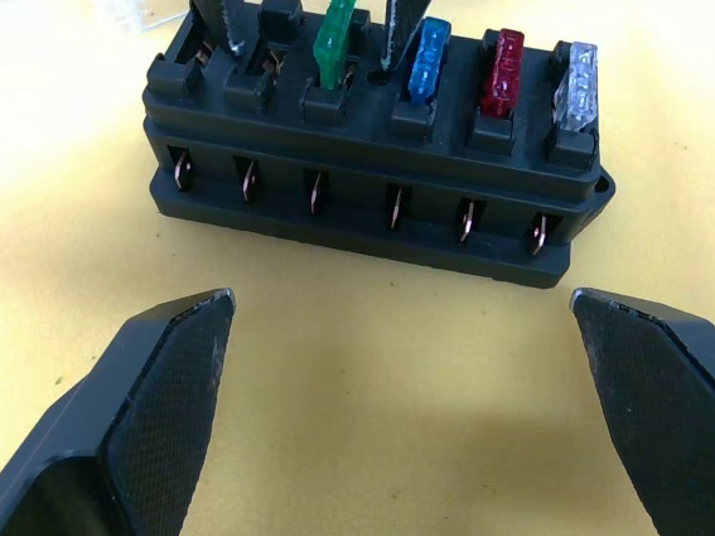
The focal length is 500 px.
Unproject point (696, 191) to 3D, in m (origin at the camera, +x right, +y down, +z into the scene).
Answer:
(0.085, -0.019, 0.123)

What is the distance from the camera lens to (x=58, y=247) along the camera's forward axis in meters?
0.11

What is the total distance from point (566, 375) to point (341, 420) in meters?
0.05

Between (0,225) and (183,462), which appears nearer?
(183,462)

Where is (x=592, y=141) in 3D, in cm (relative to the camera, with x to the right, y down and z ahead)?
(4.3, -2.3, 9.1)

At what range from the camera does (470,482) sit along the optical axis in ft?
0.30

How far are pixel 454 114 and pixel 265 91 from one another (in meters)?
0.04

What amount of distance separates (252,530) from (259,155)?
71mm

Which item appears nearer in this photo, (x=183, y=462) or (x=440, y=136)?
(x=183, y=462)

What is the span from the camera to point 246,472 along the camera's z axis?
0.09 metres

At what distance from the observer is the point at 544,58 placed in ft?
0.35

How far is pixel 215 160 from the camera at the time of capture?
4.16 inches

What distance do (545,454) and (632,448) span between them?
0.056 feet

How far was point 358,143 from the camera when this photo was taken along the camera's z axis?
0.10 metres

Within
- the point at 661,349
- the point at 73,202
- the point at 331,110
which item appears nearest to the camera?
the point at 661,349

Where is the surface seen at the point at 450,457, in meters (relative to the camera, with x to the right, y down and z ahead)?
(0.018, 0.036, 0.094)

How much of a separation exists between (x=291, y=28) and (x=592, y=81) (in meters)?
0.06

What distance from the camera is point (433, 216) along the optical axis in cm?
10.7

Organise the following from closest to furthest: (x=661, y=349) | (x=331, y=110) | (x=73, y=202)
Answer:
(x=661, y=349) → (x=331, y=110) → (x=73, y=202)

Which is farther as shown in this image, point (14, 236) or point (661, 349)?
point (14, 236)

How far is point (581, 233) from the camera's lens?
118 mm

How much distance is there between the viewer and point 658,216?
120 mm

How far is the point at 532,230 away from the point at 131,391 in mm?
81
